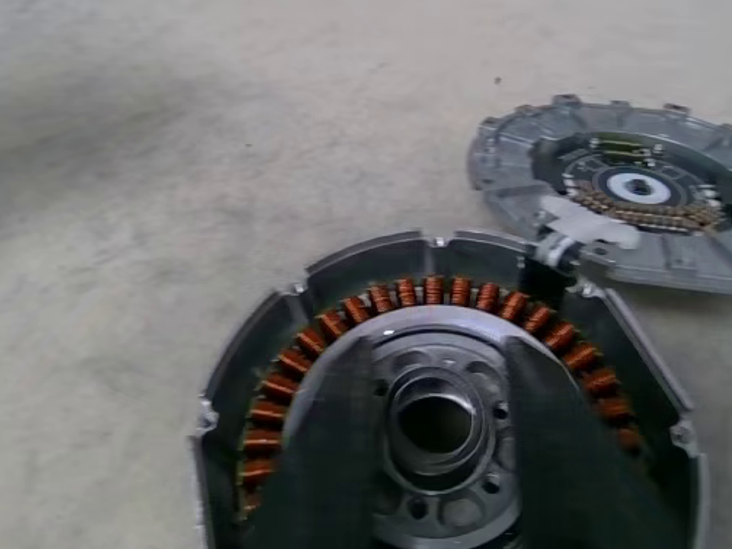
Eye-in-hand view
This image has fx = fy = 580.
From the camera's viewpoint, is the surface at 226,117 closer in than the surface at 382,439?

no

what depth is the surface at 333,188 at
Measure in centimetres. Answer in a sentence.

The camera is 17.1 cm from the surface at 333,188.

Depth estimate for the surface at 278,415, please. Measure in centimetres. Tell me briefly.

Around 9.9 cm.

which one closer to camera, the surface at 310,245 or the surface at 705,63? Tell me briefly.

Should be the surface at 310,245.

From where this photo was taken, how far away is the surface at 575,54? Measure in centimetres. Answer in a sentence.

I'd say 21.4 cm.

